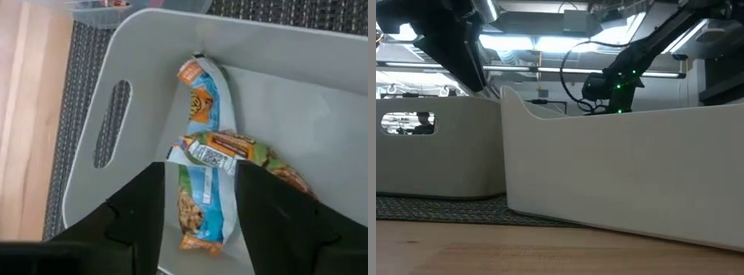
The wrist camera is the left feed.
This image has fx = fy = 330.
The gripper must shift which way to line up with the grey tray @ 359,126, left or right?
Right.

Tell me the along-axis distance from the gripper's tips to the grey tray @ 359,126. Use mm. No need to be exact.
87 mm.

